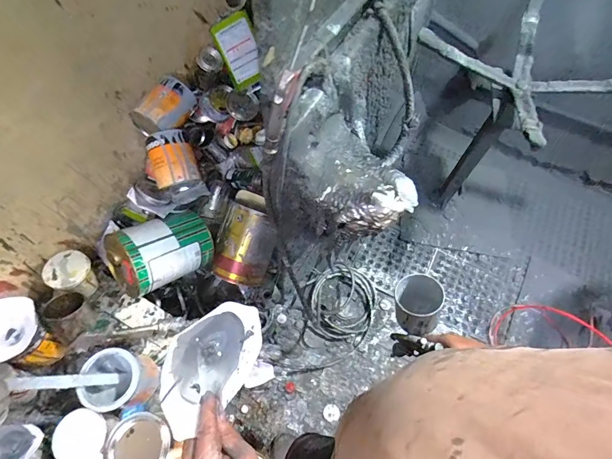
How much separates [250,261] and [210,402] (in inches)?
22.36

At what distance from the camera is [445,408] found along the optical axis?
299mm

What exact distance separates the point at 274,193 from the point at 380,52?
0.460m

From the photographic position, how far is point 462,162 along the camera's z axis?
5.069ft

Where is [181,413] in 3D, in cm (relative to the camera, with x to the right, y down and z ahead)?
(-13.7, 20.2, 38.6)

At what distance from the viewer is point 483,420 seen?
266 mm

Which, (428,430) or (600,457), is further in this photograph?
(428,430)

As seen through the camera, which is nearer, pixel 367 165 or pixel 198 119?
pixel 367 165

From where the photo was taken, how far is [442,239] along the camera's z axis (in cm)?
169.9

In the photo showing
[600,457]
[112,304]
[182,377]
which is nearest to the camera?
[600,457]

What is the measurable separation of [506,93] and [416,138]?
0.684 m

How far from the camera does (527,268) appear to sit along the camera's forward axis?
163.1cm

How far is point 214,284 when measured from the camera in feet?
3.636

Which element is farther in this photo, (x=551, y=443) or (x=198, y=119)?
(x=198, y=119)

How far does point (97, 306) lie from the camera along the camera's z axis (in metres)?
0.869

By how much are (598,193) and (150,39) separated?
2178 millimetres

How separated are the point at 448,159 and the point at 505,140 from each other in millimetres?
307

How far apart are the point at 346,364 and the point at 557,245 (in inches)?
48.43

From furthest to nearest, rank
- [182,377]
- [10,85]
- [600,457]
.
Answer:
1. [10,85]
2. [182,377]
3. [600,457]

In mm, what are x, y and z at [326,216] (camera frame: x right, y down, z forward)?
(39, -26, 678)

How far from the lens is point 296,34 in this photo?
21.33 inches

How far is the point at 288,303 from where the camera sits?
4.833ft

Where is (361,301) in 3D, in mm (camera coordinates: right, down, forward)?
(237, 308, 1510)
